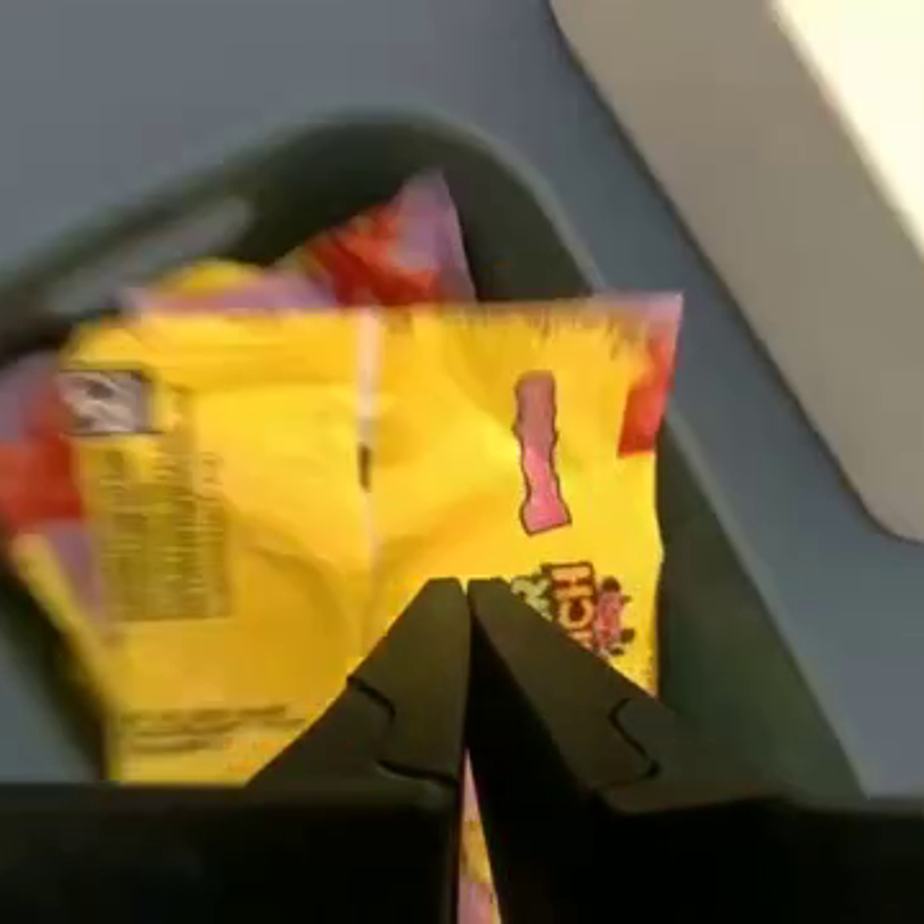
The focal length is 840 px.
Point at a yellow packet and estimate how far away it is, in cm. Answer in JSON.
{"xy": [214, 399], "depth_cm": 11.3}
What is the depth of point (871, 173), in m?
0.142
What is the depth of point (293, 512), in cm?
11.3
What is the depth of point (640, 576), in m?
0.126
